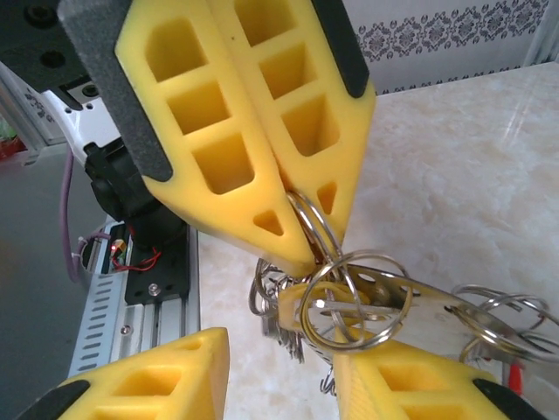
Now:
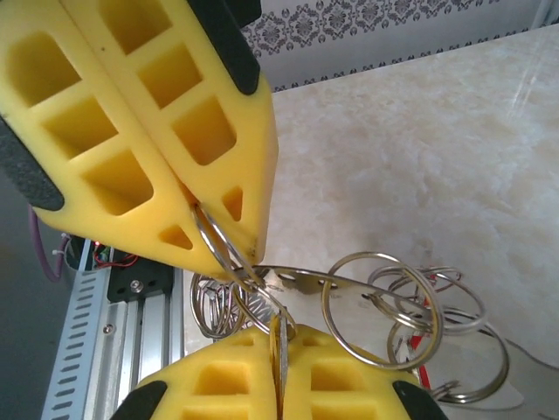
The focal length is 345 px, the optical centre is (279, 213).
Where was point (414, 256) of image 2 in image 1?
[422, 269]
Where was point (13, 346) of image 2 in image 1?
[29, 345]
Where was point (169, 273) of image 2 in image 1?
[186, 279]
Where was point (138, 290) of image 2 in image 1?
[155, 293]
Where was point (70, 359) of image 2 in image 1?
[87, 358]
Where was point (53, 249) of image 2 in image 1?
[70, 253]
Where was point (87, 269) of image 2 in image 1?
[104, 273]
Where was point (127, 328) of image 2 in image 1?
[144, 330]
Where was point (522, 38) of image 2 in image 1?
[516, 73]
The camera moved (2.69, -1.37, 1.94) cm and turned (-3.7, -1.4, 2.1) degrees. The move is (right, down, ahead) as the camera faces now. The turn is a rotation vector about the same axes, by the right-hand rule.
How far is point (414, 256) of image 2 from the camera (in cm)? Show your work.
Same point in image 1: (422, 269)
Lens distortion: small
With the camera's turn undone = (422, 269) rotated by (3.7, 1.4, -2.1) degrees = (432, 241)
Shift in x = 432 - 414 = 18 px
Pixels from centre = 432 - 279 = 153 px
Depth = (focal length * move right - pixels from centre * move ahead) / shift = (345 * 2.69 - 153 * 1.94) / 18 = (928.05 - 296.82) / 18 = 631.23 / 18 = 35.1 cm
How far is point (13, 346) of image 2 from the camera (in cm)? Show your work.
Same point in image 1: (29, 345)
Lens distortion: small
With the camera's turn undone = (29, 345) rotated by (3.7, 1.4, -2.1) degrees = (51, 327)
Shift in x = 51 - 13 = 38 px
Pixels from centre = 51 - 279 = -228 px
Depth = (focal length * move right - pixels from centre * move ahead) / shift = (345 * 2.69 - (-228) * 1.94) / 38 = (928.05 - (-442.32)) / 38 = 1370.37 / 38 = 36.1 cm
